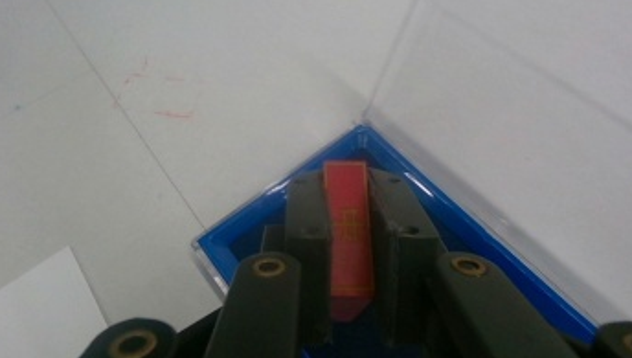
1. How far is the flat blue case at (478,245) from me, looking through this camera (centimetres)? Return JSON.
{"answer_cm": 13.9}
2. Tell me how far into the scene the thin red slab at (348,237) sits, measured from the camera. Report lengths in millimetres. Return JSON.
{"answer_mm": 95}
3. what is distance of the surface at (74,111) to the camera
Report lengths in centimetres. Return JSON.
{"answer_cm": 19.8}
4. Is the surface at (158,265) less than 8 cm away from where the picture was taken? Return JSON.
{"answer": false}
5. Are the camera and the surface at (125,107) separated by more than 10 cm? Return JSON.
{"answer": true}
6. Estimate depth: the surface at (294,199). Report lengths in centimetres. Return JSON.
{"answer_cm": 9.4}
